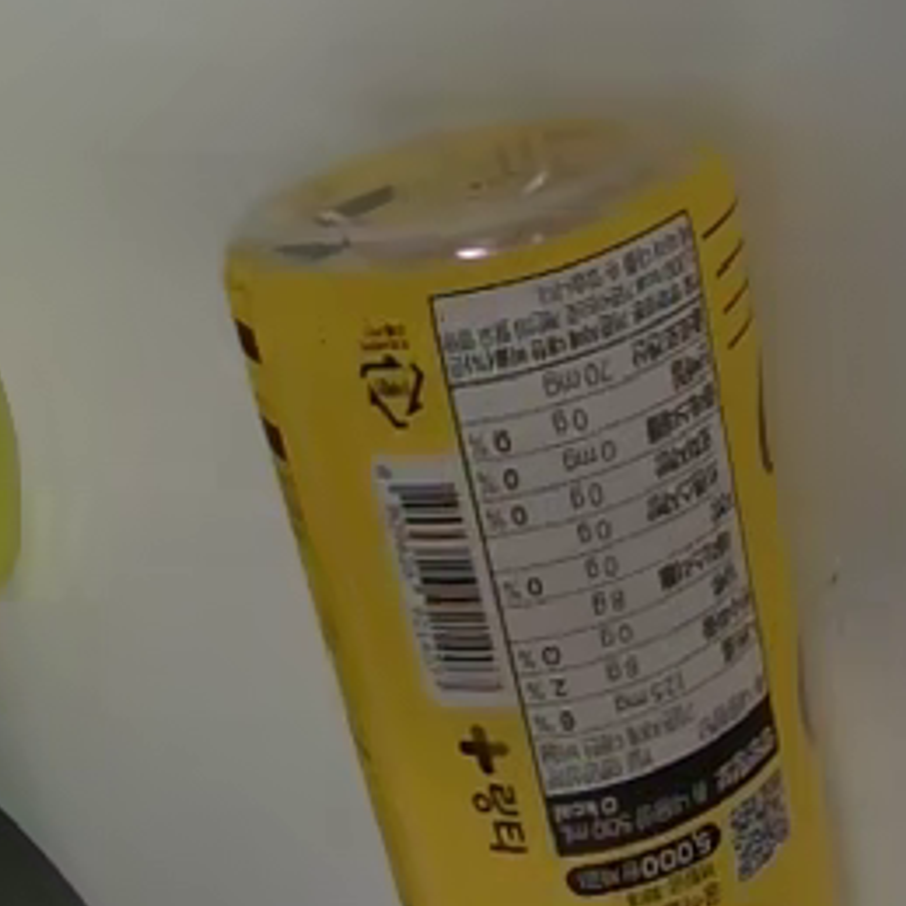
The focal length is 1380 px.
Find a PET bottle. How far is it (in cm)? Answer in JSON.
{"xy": [575, 683], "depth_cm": 15.7}
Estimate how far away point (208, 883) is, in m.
0.339
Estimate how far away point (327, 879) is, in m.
0.307
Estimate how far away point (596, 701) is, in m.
0.158
